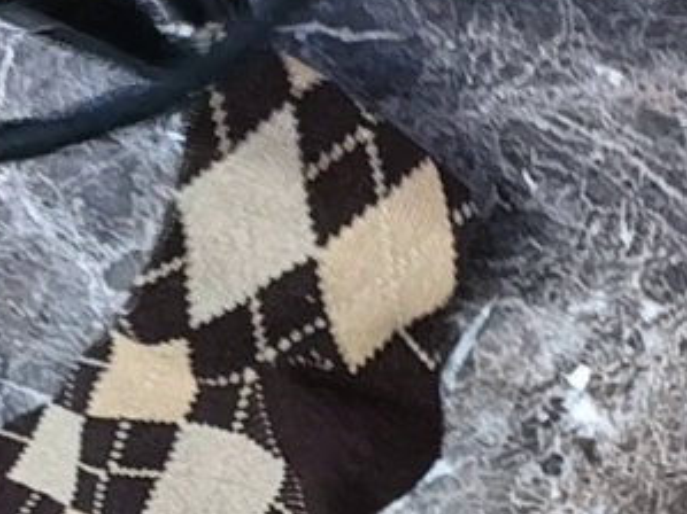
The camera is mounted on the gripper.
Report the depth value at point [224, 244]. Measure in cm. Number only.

19

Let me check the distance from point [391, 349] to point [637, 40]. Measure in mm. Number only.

117

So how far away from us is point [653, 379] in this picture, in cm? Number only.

18

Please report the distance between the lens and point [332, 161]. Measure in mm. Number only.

179

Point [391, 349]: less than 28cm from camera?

Yes

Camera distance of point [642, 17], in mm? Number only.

218

